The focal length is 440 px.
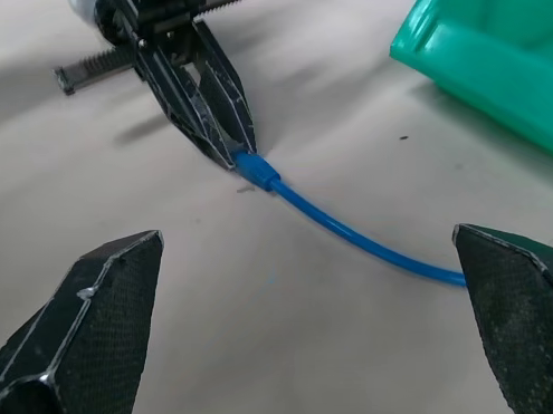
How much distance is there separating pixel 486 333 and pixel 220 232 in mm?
105

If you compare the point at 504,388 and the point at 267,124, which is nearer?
the point at 504,388

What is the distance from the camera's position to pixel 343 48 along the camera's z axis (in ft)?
0.821

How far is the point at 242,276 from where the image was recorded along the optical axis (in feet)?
0.508

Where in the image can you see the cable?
(362,244)

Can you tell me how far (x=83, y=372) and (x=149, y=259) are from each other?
0.033 meters

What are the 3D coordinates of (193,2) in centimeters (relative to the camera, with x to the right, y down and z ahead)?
(-3.8, -9.5, 20.0)

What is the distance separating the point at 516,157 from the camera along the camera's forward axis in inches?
7.02

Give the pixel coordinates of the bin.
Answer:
(495, 71)

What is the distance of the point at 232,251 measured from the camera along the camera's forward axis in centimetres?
16.4

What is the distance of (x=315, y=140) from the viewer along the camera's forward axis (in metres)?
0.201

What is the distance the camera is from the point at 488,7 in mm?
206

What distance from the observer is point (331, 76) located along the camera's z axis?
233mm

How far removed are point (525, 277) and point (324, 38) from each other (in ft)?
0.713

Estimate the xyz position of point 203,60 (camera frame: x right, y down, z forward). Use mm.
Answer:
(-35, -71, 211)

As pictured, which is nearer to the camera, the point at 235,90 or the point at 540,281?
the point at 540,281

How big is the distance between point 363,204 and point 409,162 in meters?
0.031

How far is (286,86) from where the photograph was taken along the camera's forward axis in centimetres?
23.2

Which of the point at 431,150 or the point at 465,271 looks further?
the point at 431,150
